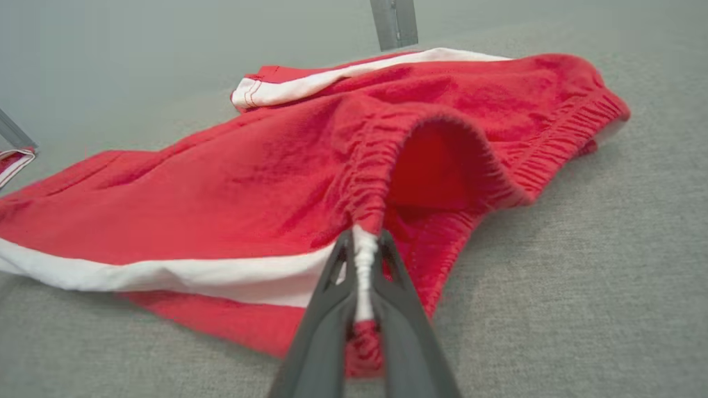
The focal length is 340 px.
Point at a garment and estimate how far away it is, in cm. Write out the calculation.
Location: (140, 205)
Edge pixels: (31, 276), (628, 114)
Size in the image = √((628 − 31)² + (276 − 114)²) = 619 px
True size ≈ 34.0 cm
Distance = focal length × true size / size in the image = 340 × 34.0 / 619 = 18.7 cm
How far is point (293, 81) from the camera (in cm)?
29.4
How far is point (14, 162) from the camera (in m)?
0.444
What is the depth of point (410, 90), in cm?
20.6
